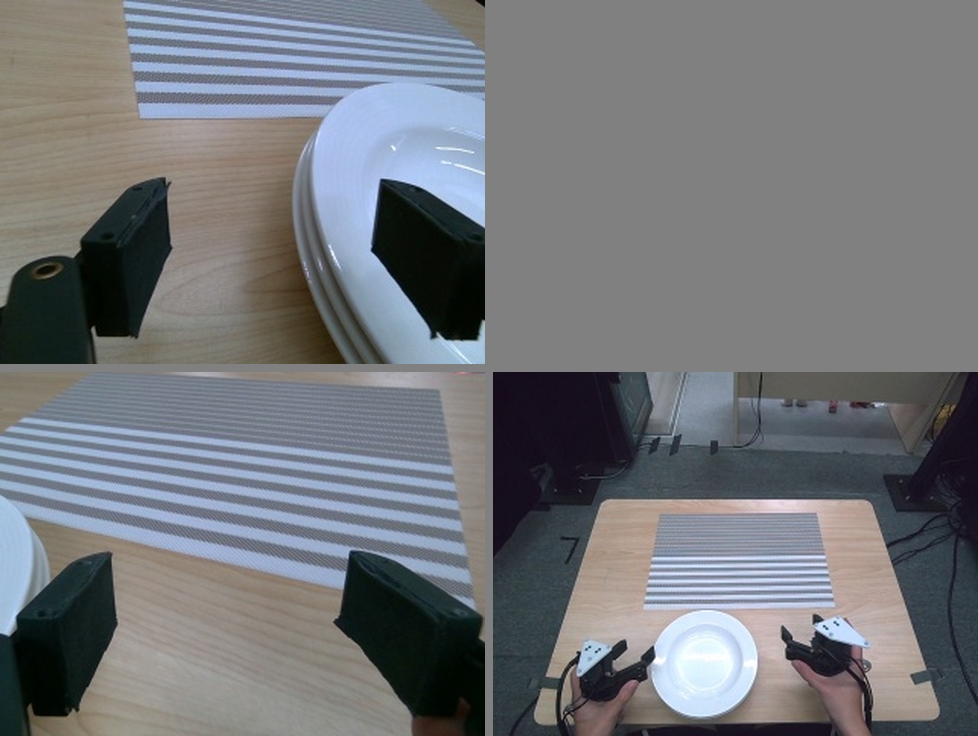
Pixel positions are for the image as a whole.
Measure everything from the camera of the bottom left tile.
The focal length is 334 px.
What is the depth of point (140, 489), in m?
0.284
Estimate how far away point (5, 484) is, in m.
0.307
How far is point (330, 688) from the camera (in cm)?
16.4
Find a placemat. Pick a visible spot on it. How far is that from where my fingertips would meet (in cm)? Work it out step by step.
Where the fingertips would meet: pixel (227, 571), depth ≈ 11.2 cm
Placemat: pixel (245, 467), depth ≈ 29.1 cm
Forward = object depth - fingertip depth = 29.1 - 11.2 = 17.9 cm
Right of the fingertips ≈ 3.0 cm
Down from the fingertips ≈ -8.0 cm
Straight-line distance = sqrt(forward^2 + right^2 + down^2) = sqrt(17.9^2 + 3.0^2 + (-8.0)^2) = 19.8 cm
